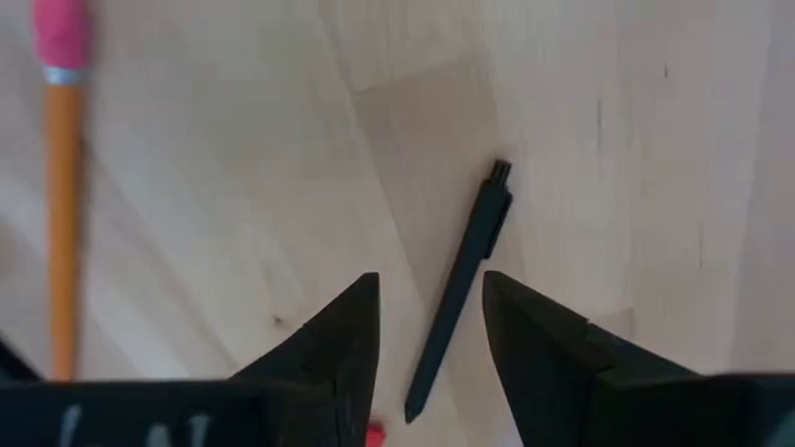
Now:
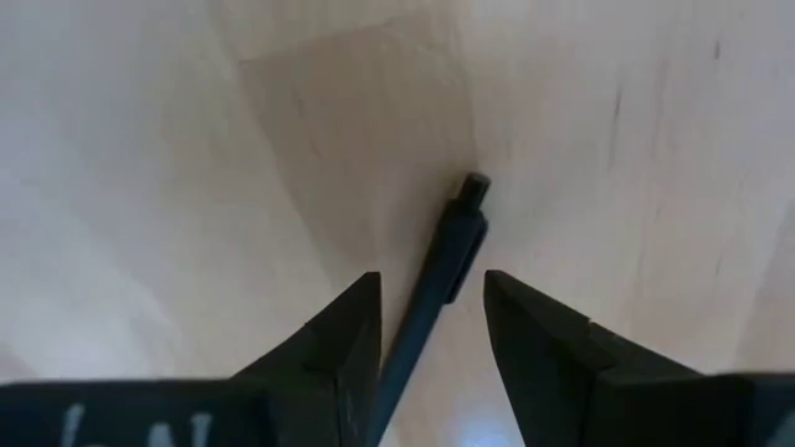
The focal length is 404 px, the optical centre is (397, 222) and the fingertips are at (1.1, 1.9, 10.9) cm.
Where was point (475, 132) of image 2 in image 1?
[500, 132]
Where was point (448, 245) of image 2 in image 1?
[482, 212]
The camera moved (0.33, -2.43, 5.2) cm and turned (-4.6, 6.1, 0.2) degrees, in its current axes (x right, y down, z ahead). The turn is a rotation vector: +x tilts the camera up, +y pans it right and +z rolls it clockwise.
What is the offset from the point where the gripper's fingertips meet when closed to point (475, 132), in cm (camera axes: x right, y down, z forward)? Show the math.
Same point in image 1: (500, 132)
Lens distortion: small
With the camera's turn undone = (500, 132) rotated by (4.6, -6.1, -0.2) degrees = (457, 99)
Parallax in y = 99 - 132 = -33 px
Pixels from centre = 99 - 222 = -123 px
Depth = (focal length × move down - pixels from centre × move ahead) / parallax = (404 × (-2.43) - (-123) × 5.2) / (-33) = (-981.72 - (-639.6)) / (-33) = -342.12 / (-33) = 10.4 cm
Right of the camera = (x - centre x) × depth / focal length = (475 - 397) × 10.4 / 404 = 2.0 cm
Down from the camera = (y - centre y) × depth / focal length = (132 - 222) × 10.4 / 404 = -2.3 cm
Offset = (right, down, depth) - fingertips = (2.0, -2.3, 10.4) - (1.1, 1.9, 10.9) = (0.9, -4.2, -0.5) cm
If I closed now, would that point be between the fingertips? no
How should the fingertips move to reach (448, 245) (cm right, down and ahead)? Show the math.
Same point in image 1: (482, 212)
Lens distortion: small
With the camera's turn undone = (482, 212) rotated by (4.6, -6.1, -0.2) degrees = (438, 180)
Parallax in y = 180 - 245 = -65 px
Pixels from centre = 180 - 222 = -42 px
Depth = (focal length × move down - pixels from centre × move ahead) / parallax = (404 × (-2.43) - (-42) × 5.2) / (-65) = (-981.72 - (-218.4)) / (-65) = -763.32 / (-65) = 11.7 cm
Right of the camera = (x - centre x) × depth / focal length = (448 - 397) × 11.7 / 404 = 1.5 cm
Down from the camera = (y - centre y) × depth / focal length = (245 - 222) × 11.7 / 404 = 0.7 cm
Offset = (right, down, depth) - fingertips = (1.5, 0.7, 11.7) - (1.1, 1.9, 10.9) = (0.4, -1.2, 0.8) cm
If I closed now, would that point be between the fingertips? maybe
